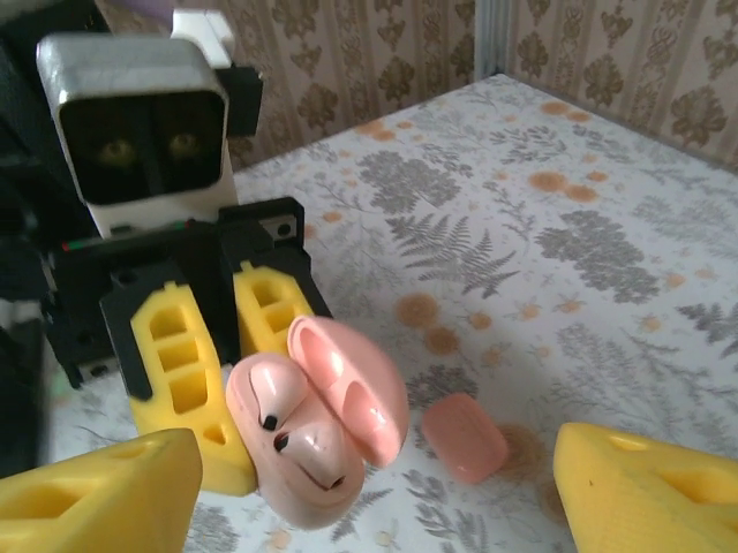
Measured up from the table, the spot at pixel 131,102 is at 27.6cm.
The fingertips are 22.5cm off the table.
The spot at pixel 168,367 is 21.3cm above the table.
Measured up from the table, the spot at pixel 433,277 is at 0.0cm.
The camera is 31.5cm above the table.
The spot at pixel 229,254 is 21.7cm above the table.
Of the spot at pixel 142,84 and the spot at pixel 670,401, the spot at pixel 670,401 is lower.
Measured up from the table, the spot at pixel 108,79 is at 28.1cm.
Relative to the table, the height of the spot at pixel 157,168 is 25.3cm.
